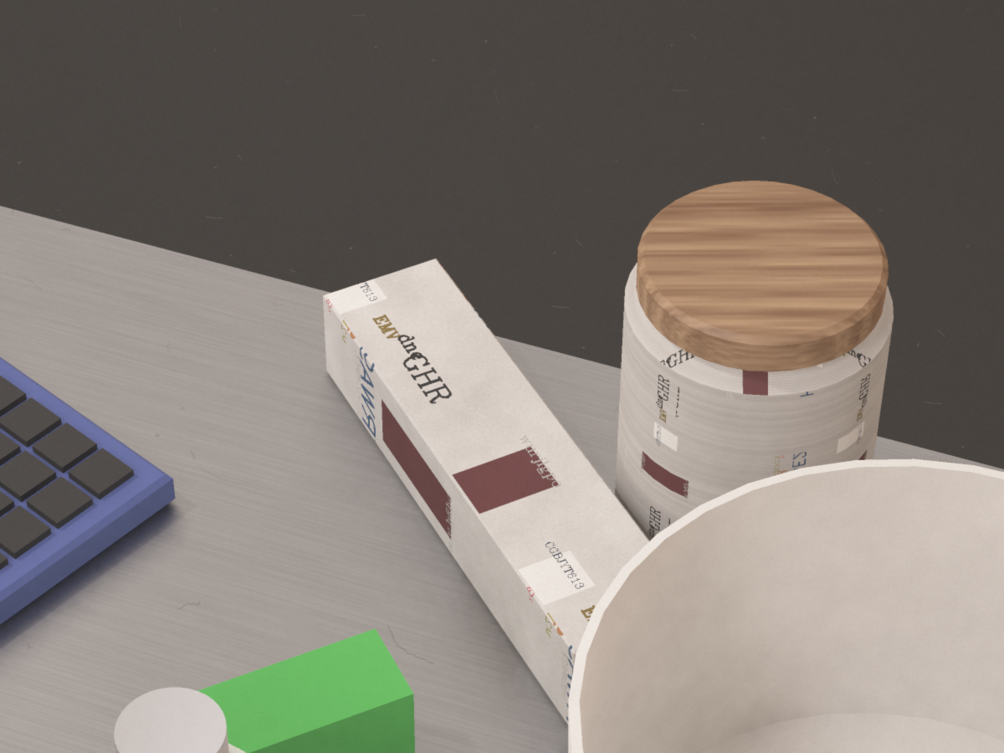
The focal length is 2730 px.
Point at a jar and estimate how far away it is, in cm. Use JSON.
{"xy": [748, 345], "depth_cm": 84.4}
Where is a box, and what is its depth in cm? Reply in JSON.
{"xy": [482, 460], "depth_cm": 92.4}
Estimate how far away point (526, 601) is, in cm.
88.8
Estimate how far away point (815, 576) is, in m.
0.843
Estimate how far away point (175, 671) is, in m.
0.906
